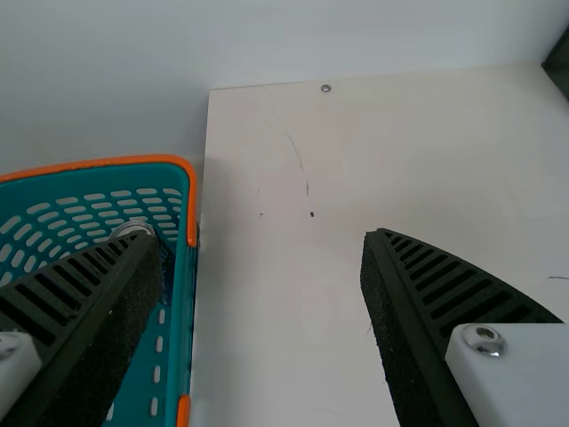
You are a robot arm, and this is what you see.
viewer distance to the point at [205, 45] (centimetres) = 44.6
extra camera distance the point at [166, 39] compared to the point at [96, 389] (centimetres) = 35.8
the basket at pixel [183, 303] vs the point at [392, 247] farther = basket at pixel [183, 303]
